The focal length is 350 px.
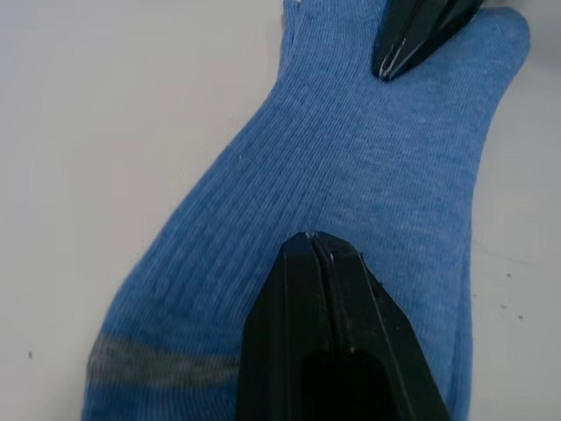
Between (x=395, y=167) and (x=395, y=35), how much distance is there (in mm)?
53

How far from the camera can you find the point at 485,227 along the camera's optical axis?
0.344ft

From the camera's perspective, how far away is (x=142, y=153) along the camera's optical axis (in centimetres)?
12.4

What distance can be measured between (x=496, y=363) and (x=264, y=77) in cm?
12.2

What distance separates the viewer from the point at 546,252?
0.101 metres

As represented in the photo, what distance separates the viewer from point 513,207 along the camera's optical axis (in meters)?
0.108

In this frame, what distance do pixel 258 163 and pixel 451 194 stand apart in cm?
5.8

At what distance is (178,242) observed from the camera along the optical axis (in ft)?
0.290

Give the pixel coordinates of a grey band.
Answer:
(149, 367)

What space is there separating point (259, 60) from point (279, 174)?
6.8cm

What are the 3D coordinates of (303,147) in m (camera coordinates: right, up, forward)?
(0.008, 0.019, 0.111)

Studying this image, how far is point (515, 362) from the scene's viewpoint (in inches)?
3.38

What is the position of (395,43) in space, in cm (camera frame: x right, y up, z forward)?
(4.2, 6.0, 12.5)

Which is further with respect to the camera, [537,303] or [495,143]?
[495,143]

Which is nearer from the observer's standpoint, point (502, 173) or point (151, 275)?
point (151, 275)

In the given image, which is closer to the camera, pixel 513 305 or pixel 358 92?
pixel 513 305

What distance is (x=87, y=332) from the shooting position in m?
0.088

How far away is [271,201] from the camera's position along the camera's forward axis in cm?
10.0
